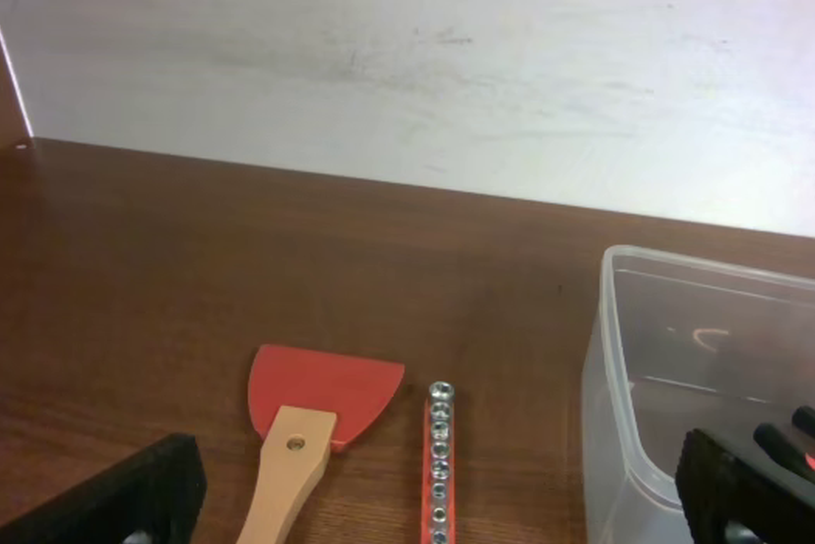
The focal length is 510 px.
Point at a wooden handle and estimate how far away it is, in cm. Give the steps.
Pixel: (296, 442)
Endpoints: (258, 478), (308, 493)
Size in pixels = sqrt((308 - 258)^2 + (493 - 478)^2) = 52 px
Actual size: about 2.6 cm
Distance = focal length * actual size / size in pixels = 510 * 2.6 / 52 = 25.5 cm
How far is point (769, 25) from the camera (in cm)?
50.4
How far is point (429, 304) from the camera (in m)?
0.421
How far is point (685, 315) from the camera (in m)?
0.339
